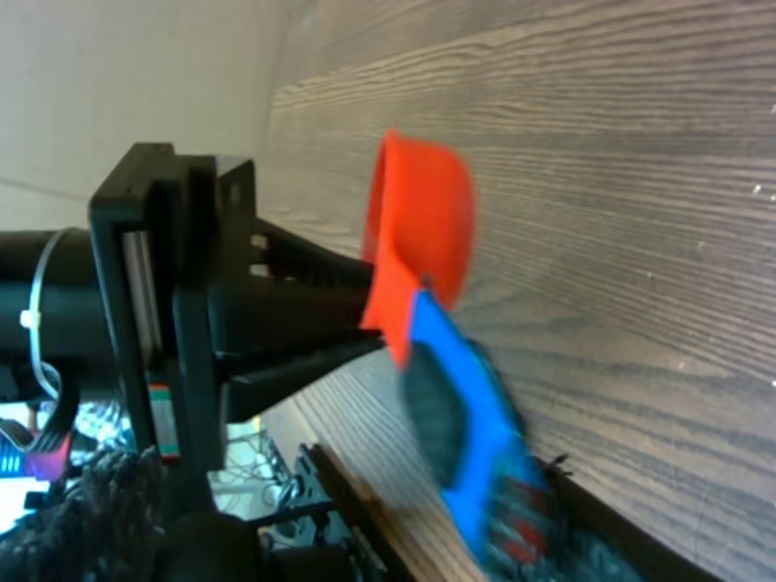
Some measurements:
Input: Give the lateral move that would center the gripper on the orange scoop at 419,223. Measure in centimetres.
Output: 2.3 centimetres right
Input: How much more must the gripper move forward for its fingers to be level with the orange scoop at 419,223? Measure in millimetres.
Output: 74 millimetres
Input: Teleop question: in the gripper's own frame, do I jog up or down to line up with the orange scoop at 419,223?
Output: up
